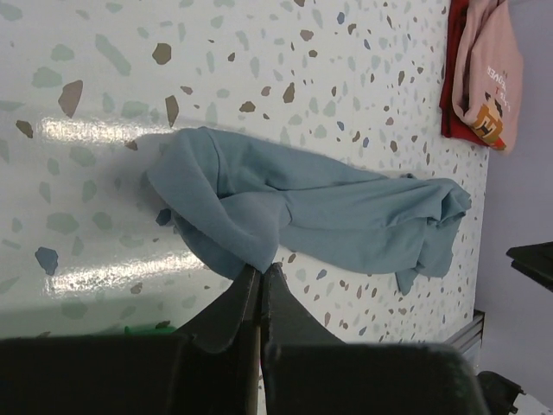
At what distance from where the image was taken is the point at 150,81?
27.0 cm

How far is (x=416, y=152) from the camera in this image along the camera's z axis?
0.552 meters

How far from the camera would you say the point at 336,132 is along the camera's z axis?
421 millimetres

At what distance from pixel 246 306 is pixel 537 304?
925 millimetres

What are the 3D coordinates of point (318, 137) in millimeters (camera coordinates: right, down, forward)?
(43, -86, 401)

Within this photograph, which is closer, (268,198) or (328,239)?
(268,198)

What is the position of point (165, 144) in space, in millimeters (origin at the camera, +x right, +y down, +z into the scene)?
(-99, -55, 284)

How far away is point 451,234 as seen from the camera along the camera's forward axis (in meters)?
0.598

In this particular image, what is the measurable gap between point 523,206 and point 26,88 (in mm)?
917

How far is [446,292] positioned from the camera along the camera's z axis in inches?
27.59

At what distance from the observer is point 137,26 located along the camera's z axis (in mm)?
258

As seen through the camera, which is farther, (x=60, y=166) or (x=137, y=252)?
(x=137, y=252)

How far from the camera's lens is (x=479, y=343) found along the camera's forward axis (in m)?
0.859

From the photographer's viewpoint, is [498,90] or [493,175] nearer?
[498,90]

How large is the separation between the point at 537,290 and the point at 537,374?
201mm

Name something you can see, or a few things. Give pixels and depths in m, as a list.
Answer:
- cloth (286, 207): 0.344 m
- printed graphic (489, 121): 0.586 m

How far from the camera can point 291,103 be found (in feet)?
1.209

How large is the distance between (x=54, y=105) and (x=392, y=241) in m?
0.417
